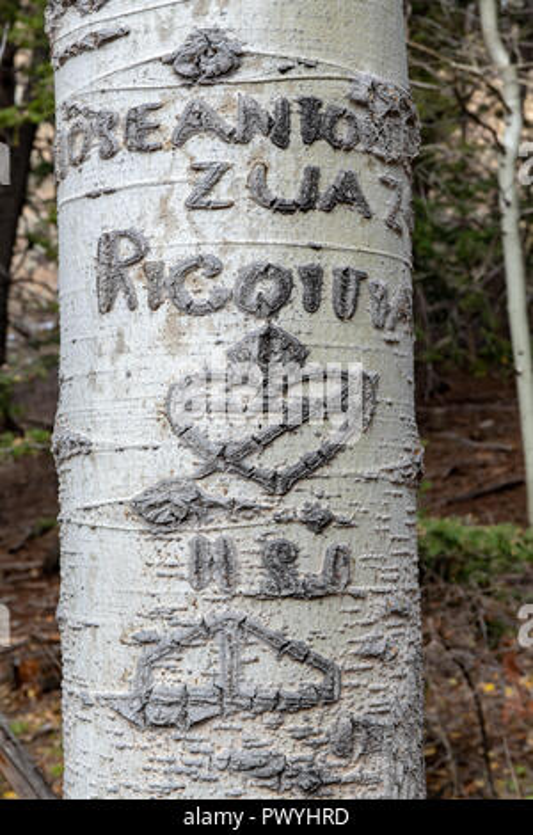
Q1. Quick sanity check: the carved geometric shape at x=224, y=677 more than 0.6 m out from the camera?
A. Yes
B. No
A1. A

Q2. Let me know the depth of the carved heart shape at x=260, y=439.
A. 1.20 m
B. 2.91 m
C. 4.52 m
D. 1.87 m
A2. A

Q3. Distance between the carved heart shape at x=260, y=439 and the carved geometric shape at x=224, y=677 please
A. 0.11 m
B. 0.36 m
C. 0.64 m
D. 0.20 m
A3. D

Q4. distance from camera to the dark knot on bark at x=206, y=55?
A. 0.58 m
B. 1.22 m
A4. B

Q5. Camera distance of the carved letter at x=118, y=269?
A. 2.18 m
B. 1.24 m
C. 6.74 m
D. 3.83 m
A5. B

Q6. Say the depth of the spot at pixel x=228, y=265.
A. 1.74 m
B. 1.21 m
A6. B

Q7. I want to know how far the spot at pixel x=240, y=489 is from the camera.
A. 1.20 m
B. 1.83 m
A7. A

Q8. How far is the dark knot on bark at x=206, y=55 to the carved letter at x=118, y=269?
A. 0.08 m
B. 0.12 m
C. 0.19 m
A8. C

